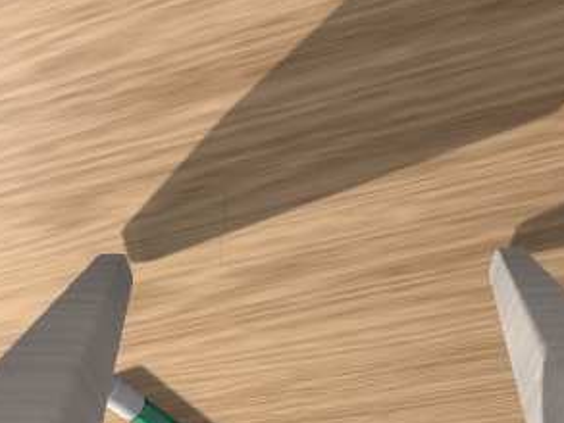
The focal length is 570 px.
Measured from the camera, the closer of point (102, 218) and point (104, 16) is point (104, 16).
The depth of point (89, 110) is 11.7 cm.
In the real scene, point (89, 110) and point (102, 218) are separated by 3.2 cm, point to point.
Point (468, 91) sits 11.2 cm from the camera.
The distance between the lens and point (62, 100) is 11.5 cm.
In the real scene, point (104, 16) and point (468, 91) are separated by 7.2 cm, point to point.
